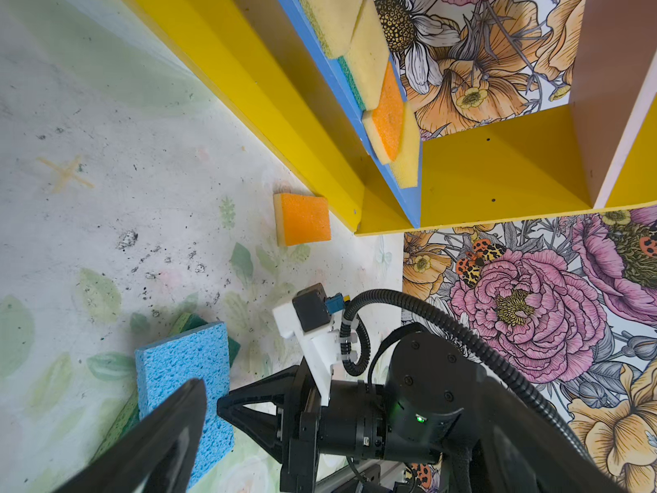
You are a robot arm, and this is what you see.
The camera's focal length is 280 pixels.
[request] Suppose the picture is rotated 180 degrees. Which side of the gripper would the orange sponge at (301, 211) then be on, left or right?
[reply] right
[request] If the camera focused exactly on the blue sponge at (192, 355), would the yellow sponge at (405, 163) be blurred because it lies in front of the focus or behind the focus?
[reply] behind the focus
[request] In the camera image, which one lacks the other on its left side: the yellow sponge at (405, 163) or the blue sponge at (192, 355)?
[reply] the blue sponge
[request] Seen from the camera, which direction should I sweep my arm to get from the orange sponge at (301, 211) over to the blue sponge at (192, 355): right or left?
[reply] left
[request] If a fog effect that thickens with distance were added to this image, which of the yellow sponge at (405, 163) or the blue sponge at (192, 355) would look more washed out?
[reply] the yellow sponge
